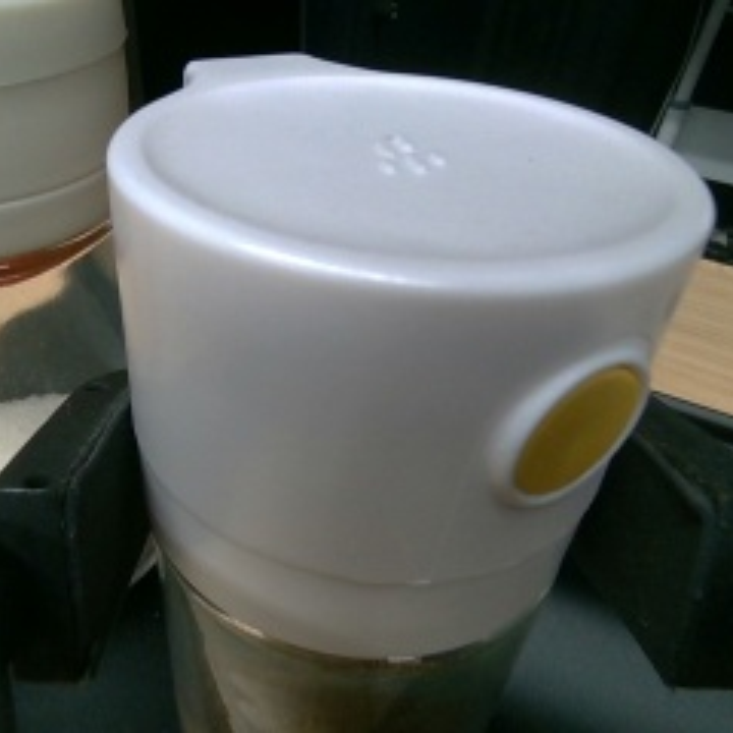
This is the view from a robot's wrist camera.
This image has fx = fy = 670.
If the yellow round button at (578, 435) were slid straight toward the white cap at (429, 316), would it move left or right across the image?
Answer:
Left.
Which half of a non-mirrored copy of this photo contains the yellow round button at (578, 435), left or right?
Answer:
Right.
